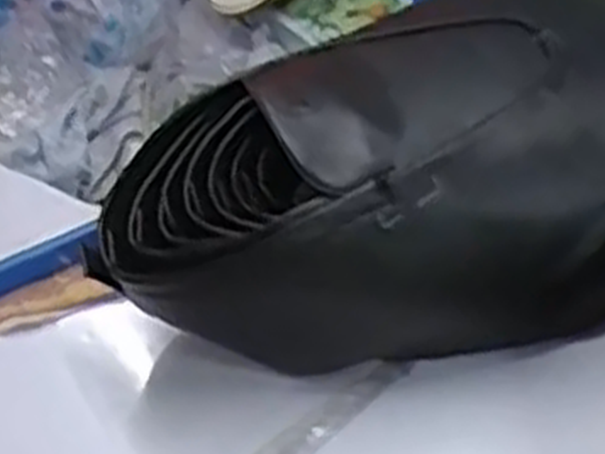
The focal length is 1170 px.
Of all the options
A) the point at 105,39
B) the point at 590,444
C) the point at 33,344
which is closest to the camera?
the point at 590,444

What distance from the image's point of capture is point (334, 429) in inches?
19.21

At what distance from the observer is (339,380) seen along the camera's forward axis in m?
0.506

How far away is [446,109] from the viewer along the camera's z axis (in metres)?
0.483

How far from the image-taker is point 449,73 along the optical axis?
495 millimetres

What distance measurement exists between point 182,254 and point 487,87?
5.69 inches

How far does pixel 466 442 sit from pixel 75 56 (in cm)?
52.5

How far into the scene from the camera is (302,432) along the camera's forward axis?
19.07 inches

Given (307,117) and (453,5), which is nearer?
(307,117)

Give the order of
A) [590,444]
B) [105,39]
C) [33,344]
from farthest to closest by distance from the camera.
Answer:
[105,39] → [33,344] → [590,444]

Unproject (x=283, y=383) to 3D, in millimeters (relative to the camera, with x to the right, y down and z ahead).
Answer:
(-8, 67, 506)

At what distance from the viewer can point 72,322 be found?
0.546 meters

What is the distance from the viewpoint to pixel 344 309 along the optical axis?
0.496m

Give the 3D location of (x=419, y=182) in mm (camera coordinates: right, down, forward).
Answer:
(46, -18, 471)

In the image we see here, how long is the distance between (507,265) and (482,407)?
0.060m

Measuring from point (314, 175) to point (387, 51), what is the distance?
0.080 metres

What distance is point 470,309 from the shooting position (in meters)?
0.494

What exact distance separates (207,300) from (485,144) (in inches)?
5.16

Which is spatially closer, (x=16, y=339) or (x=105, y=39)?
(x=16, y=339)

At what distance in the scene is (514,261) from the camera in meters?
0.482

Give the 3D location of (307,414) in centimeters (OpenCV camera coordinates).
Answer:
(0.2, 7.8, 49.2)

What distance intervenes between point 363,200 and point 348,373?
0.086 meters

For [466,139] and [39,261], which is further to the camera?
[39,261]
